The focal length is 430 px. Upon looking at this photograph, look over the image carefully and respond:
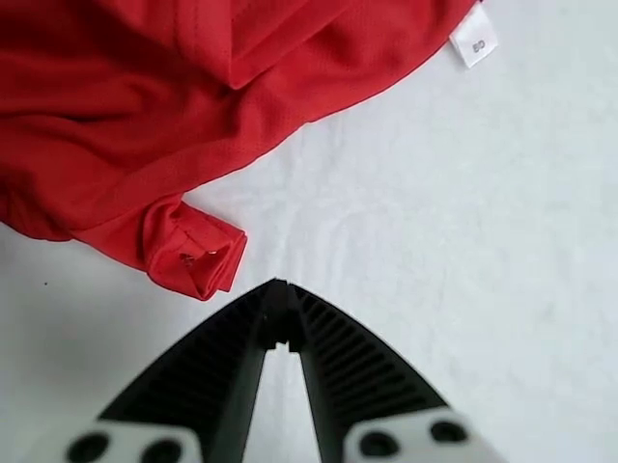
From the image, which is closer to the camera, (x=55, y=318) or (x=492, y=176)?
(x=492, y=176)

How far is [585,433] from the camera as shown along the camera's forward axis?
228mm

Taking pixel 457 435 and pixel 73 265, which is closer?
pixel 457 435

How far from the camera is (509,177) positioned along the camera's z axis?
181mm

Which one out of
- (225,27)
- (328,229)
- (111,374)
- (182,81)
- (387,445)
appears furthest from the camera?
(111,374)

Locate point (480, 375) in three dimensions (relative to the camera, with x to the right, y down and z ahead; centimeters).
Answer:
(8.4, 7.0, 21.6)

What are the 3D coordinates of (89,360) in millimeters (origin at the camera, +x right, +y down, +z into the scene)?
(-109, 63, 217)

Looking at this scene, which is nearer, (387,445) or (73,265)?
(387,445)

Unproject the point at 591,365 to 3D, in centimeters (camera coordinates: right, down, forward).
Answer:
(13.7, 6.4, 21.2)

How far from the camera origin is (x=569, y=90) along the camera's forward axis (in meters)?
0.168

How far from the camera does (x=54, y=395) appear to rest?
0.225 meters

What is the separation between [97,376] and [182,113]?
0.143m

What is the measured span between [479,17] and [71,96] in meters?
0.151

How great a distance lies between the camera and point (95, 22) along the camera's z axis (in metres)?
0.149

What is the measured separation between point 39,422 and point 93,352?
0.059 meters

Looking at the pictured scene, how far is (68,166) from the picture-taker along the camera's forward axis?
0.151 metres

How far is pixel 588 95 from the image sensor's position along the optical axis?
169mm

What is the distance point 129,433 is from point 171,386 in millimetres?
16

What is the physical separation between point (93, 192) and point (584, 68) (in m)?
0.187

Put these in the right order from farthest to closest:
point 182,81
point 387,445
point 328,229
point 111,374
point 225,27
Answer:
point 111,374 > point 328,229 > point 182,81 > point 225,27 > point 387,445

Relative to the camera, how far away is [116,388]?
0.223 m

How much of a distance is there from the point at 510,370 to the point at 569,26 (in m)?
0.154

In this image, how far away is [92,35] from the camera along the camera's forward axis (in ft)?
0.506
